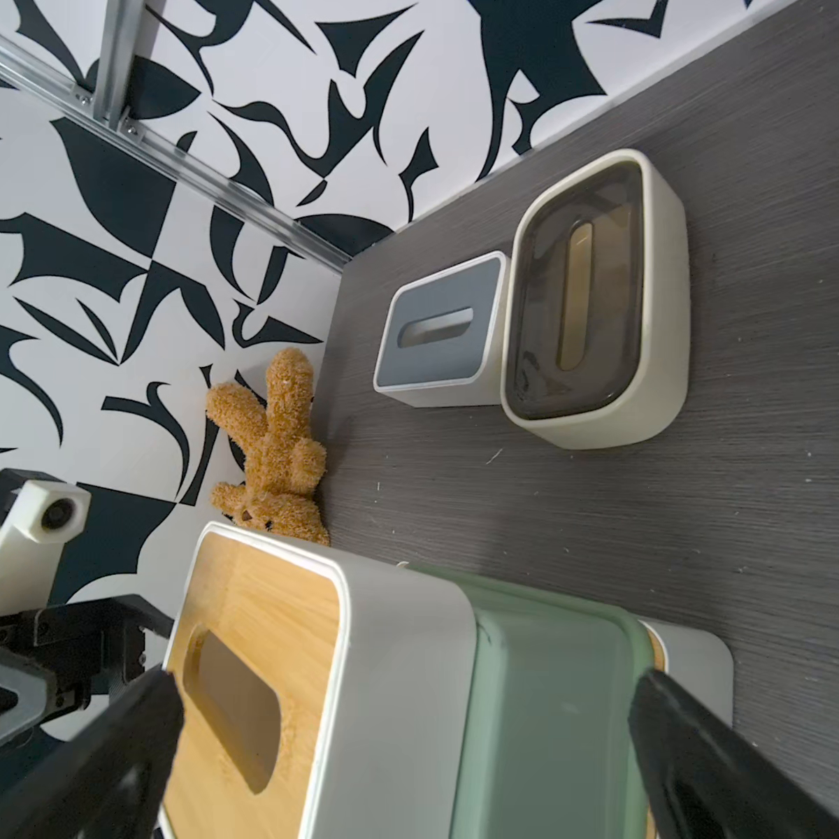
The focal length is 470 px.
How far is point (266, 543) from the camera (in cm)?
19.8
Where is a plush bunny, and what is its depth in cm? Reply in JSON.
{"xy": [270, 502], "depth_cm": 64.3}
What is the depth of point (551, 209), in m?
0.390
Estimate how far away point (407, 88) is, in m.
0.535
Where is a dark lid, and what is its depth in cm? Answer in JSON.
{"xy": [573, 342], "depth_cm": 33.8}
